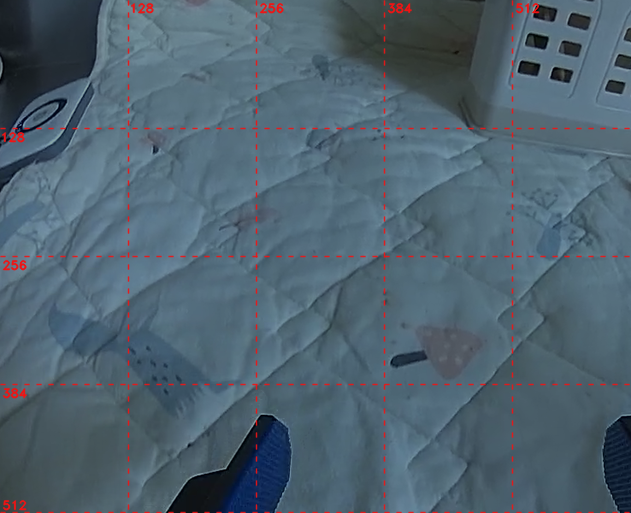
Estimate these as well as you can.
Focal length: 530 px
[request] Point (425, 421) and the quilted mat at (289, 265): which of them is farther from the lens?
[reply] quilted mat at (289, 265)
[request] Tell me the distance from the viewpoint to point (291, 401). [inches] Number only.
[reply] 7.2
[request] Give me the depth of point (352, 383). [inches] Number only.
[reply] 7.4
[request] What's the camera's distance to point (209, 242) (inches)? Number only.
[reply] 9.6
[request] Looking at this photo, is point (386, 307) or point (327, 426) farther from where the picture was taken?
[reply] point (386, 307)
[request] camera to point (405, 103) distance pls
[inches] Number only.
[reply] 13.9
